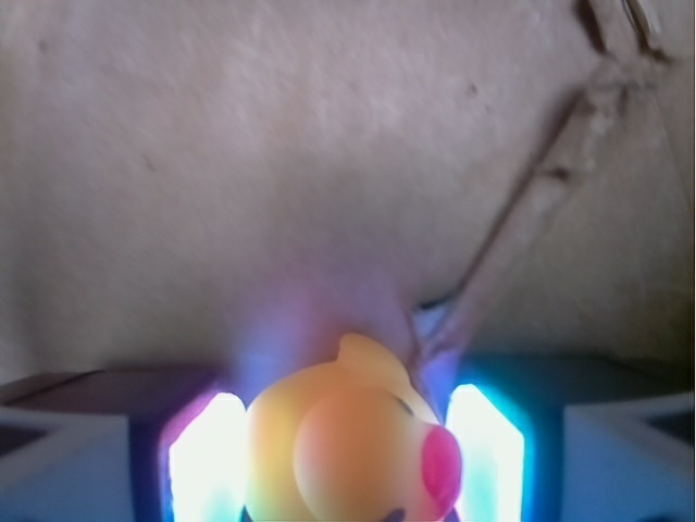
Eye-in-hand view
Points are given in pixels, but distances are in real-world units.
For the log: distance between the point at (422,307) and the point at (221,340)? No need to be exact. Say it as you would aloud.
four centimetres

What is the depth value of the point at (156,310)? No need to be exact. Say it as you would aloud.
six centimetres

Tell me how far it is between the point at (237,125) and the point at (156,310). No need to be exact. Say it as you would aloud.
four centimetres

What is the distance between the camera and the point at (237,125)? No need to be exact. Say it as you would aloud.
six centimetres

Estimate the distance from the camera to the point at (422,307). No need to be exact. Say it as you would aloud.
six centimetres

